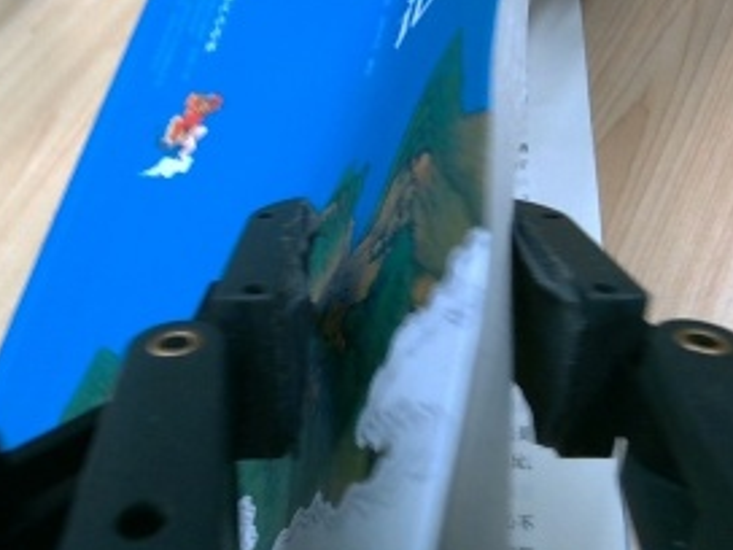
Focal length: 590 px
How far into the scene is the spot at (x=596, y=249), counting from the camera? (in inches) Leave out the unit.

3.3

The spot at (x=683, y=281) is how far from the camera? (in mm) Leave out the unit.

159

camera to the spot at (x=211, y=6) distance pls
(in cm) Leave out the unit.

20.6

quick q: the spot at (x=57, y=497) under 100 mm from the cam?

Yes

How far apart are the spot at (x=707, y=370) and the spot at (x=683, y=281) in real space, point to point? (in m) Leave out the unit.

0.105

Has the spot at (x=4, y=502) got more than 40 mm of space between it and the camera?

Yes

